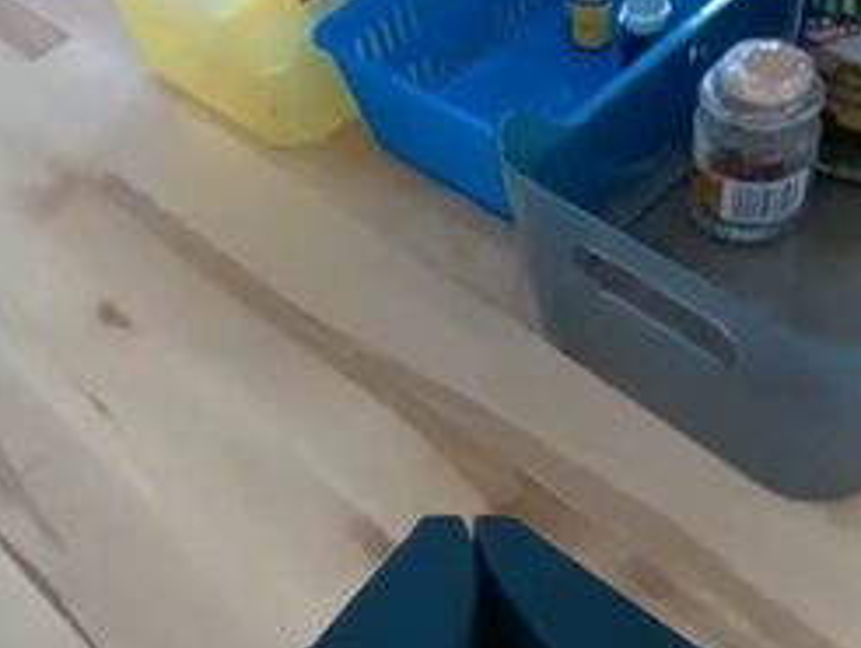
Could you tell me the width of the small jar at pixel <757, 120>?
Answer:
Probably around 4.0 cm.
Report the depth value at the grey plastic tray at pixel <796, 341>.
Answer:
About 27.7 cm from the camera.
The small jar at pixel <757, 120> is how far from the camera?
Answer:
Somewhere near 35.8 cm.
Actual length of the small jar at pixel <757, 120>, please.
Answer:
Probably 6.5 cm.
